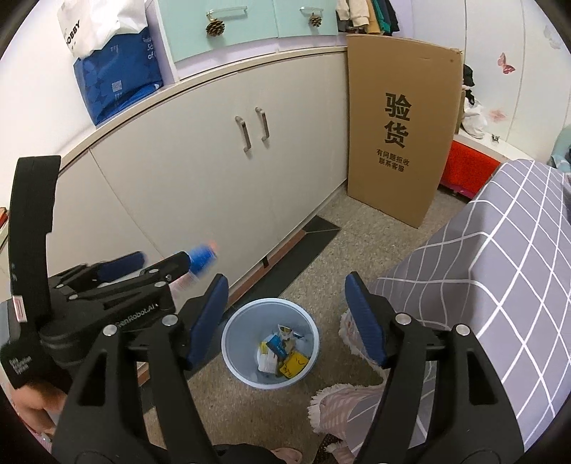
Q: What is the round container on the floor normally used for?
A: It is normally used for holding or carrying things, such as water or small items.
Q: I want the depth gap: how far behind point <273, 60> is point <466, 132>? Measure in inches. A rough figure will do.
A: 13 inches
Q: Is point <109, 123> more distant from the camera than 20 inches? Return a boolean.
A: false
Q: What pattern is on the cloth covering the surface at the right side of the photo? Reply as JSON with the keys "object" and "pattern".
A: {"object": "cloth", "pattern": "checked grid of thin dark lines"}
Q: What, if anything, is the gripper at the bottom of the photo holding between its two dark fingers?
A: The gripper at the bottom isn't holding anything between its fingers.
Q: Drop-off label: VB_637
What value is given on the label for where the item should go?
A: The drop-off label gives the value VB_637.
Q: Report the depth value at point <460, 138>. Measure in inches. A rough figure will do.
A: 32 inches
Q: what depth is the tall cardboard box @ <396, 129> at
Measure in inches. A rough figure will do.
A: 29 inches
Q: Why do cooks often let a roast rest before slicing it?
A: Resting helps the meat keep its juices when it is cut.
